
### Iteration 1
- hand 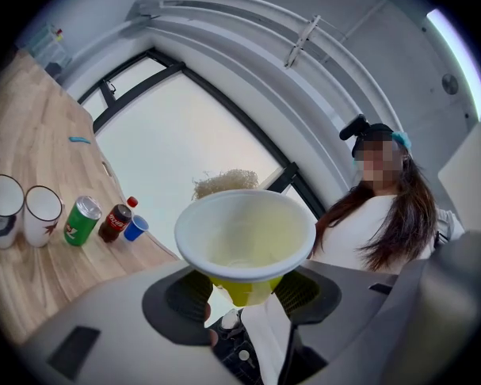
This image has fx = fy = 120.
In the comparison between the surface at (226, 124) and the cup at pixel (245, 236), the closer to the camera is the cup at pixel (245, 236).

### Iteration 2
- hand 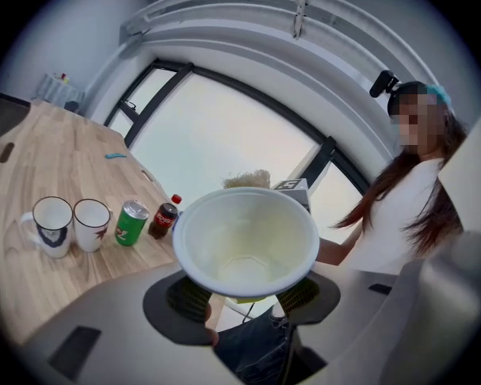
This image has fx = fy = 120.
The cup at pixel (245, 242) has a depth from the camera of 0.097 metres.
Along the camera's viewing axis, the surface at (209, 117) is 0.993 metres out.
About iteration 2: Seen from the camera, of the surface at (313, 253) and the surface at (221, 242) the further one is the surface at (221, 242).
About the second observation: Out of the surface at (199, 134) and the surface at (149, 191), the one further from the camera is the surface at (199, 134).
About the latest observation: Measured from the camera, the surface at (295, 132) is 0.900 metres away.
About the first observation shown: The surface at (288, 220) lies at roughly 0.069 metres from the camera.
